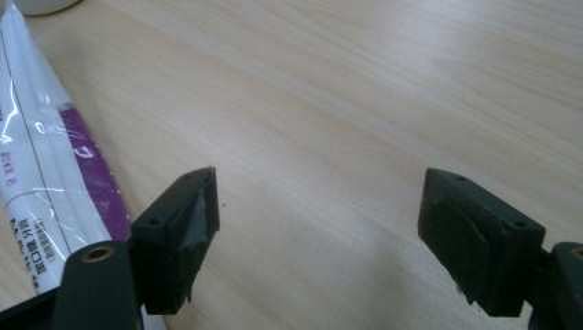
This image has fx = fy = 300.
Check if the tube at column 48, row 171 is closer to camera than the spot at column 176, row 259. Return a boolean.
false
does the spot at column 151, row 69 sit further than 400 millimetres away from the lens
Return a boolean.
false
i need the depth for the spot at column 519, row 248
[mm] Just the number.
64
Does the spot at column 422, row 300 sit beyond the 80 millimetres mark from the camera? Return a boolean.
true
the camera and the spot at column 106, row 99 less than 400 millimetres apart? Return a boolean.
true
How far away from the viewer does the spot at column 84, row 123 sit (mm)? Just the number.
148
